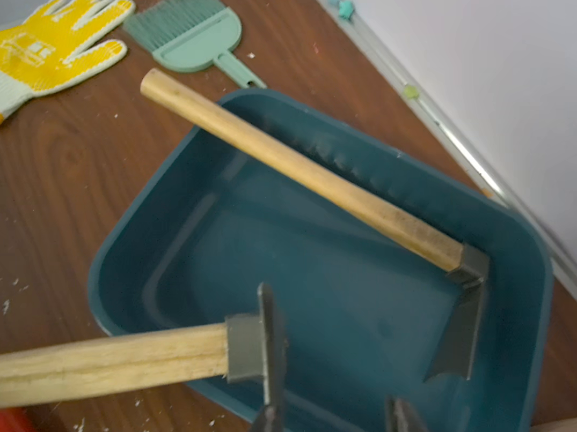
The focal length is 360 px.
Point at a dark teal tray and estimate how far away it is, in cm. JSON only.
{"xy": [223, 227], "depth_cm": 38.4}
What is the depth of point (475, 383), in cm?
34.2
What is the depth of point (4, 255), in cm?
34.3
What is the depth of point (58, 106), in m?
0.422
